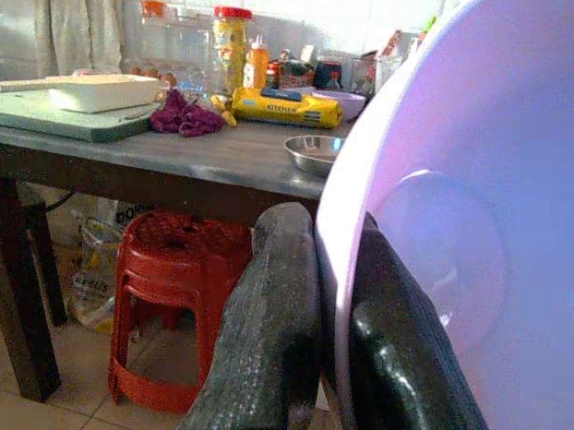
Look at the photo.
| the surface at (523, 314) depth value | 13.7 cm |
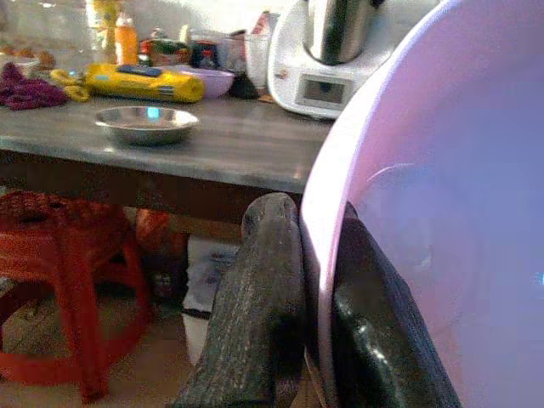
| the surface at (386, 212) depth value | 11.9 cm |
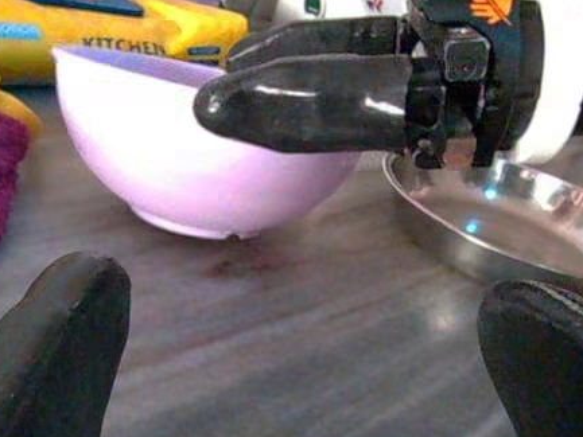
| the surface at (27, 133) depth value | 24.4 cm |
